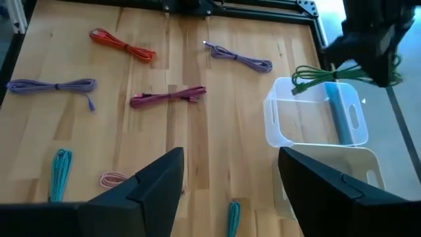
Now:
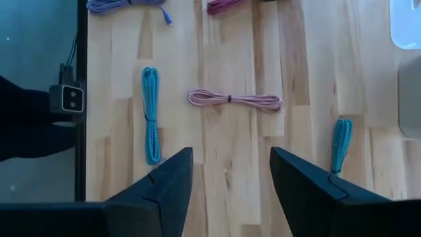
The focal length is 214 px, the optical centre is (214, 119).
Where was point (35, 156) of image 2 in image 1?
out of view
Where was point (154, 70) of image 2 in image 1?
[69, 152]
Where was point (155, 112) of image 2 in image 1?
[61, 195]
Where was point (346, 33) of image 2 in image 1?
[236, 132]
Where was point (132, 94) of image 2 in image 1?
[39, 175]
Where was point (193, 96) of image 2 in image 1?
[104, 179]
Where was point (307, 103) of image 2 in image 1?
[207, 186]
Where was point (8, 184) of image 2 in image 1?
out of view
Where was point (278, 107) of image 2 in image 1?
[183, 190]
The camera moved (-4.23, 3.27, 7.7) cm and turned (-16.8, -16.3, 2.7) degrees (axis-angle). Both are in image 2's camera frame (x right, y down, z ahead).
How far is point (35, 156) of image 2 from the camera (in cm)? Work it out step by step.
In image 1: out of view, so can't triangulate
Estimated depth ~ 93.8 cm
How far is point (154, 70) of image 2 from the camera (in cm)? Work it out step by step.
In image 1: (69, 152)
Lens distortion: small
Corrected for the turn = (69, 152) rotated by (16.8, 16.3, -2.7) degrees = (146, 93)
Shift in y = 93 - 70 = 23 px
Pixels from centre = 93 - 119 = -26 px
Depth = (focal length * move down - pixels from centre * move ahead) / shift = (214 * 3.27 - (-26) * 7.7) / 23 = (699.78 - (-200.2)) / 23 = 899.98 / 23 = 39.1 cm
